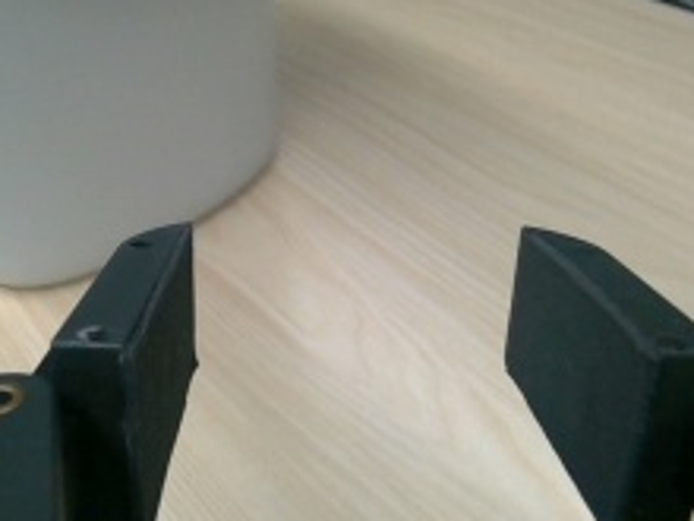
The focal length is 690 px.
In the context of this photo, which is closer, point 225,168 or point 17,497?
point 17,497

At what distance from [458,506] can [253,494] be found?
70 millimetres

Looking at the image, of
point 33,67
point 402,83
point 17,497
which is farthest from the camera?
point 402,83

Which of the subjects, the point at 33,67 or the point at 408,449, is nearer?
the point at 33,67

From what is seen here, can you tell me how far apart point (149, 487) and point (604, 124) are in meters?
0.36

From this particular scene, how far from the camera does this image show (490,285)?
0.31m

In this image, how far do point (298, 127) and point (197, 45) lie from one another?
0.400 ft

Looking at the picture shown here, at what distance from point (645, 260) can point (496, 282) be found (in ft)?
0.22

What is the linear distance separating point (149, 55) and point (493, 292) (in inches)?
6.78

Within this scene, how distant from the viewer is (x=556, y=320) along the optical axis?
9.2cm

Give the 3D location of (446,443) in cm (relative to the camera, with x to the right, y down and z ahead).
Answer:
(3.5, 6.6, 25.5)

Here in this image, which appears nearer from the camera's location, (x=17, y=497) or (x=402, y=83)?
(x=17, y=497)

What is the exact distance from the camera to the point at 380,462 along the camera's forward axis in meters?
0.25

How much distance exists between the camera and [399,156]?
1.197 ft

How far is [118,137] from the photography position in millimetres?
262

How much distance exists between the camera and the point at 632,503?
0.259ft

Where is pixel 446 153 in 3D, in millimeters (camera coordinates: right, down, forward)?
(52, -57, 368)

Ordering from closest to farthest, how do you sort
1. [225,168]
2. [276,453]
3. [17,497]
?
1. [17,497]
2. [276,453]
3. [225,168]

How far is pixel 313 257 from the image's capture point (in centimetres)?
31.5

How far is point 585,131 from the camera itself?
1.249ft

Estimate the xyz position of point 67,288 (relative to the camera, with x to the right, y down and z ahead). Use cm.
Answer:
(-12.6, 1.3, 30.0)

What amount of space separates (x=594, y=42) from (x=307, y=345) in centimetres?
29.5

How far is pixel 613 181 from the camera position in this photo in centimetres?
35.3
